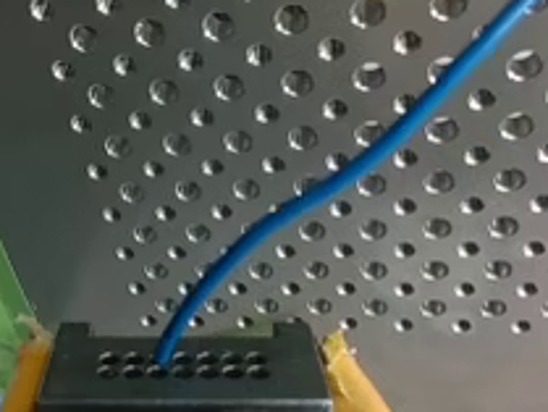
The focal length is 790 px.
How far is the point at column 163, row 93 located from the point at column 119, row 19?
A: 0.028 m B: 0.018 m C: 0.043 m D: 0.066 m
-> A
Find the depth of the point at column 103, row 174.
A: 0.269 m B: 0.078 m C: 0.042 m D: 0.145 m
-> A
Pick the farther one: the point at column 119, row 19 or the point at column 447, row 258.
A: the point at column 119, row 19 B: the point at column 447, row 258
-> B
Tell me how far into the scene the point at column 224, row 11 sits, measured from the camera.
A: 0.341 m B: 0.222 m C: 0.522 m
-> B
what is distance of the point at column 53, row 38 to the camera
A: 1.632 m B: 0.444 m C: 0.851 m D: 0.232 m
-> D
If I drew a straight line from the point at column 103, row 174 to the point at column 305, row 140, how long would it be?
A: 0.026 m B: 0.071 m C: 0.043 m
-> B
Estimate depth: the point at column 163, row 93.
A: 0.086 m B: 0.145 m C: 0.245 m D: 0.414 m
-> C
